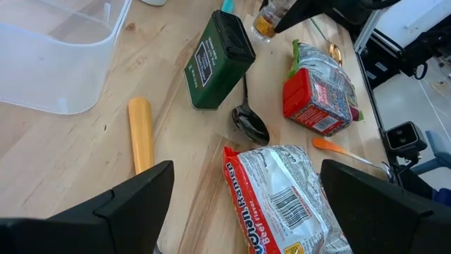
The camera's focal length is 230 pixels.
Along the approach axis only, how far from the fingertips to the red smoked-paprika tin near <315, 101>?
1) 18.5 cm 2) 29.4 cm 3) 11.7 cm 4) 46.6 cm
1
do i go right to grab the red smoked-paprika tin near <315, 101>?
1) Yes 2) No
1
